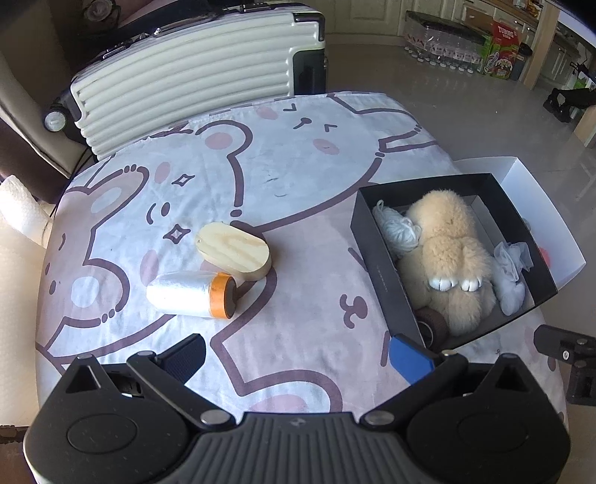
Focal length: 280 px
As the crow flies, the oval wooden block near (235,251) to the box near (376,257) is 14.9 cm.
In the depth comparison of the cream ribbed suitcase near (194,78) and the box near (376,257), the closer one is the box.
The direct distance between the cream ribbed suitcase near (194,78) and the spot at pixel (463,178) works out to 45.0 cm.
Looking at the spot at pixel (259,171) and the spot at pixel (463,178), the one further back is the spot at pixel (259,171).
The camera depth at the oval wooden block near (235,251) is 29.7 cm.
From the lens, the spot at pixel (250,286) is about 30.3 cm away.
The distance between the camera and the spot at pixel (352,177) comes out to 36.9 cm.
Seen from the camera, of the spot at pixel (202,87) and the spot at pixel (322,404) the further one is the spot at pixel (202,87).
